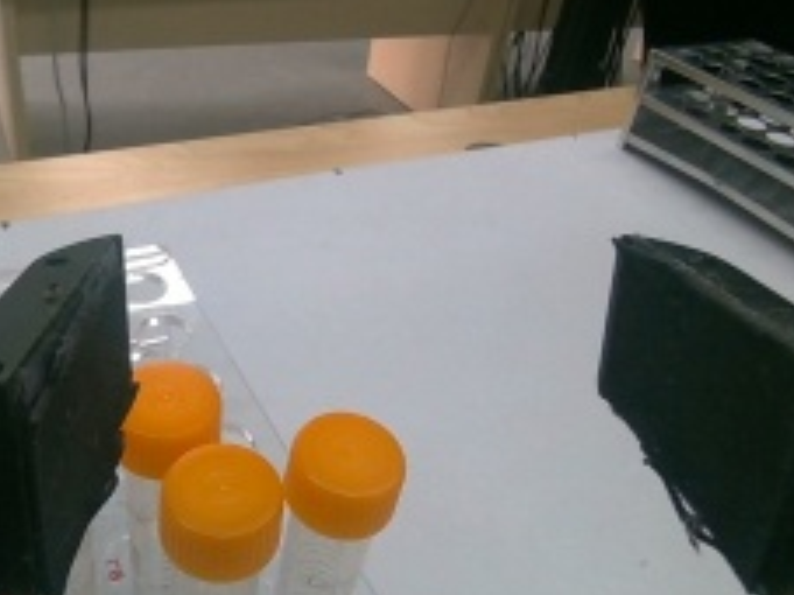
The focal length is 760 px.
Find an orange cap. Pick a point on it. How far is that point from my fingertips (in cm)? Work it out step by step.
Where the fingertips would meet: pixel (356, 289), depth ≈ 11.2 cm
Orange cap: pixel (222, 484), depth ≈ 12.7 cm
Forward = object depth − fingertip depth = 12.7 − 11.2 = 1.5 cm
Right of the fingertips ≈ -2.1 cm
Down from the fingertips ≈ 3.3 cm
Total distance = √(forward² + right² + down²) = √(1.5² + (-2.1)² + 3.3²) = 4.2 cm
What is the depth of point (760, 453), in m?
0.075
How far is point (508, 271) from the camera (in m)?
0.403
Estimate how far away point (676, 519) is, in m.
0.282
